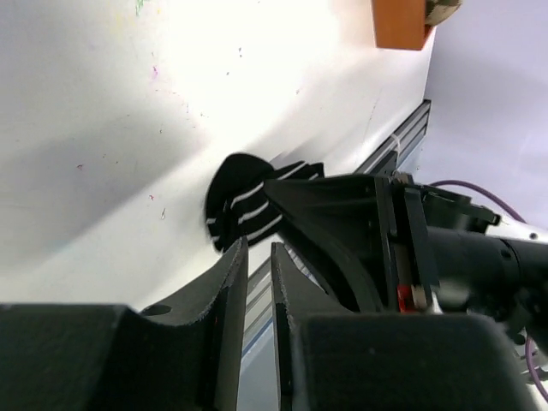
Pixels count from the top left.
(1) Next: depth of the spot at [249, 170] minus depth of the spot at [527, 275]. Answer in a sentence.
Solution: Depth difference is 57 millimeters.
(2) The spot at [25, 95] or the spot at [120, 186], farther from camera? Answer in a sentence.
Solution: My answer is the spot at [120, 186].
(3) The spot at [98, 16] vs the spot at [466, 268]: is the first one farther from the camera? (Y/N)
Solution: N
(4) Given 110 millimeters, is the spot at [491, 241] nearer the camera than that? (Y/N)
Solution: N
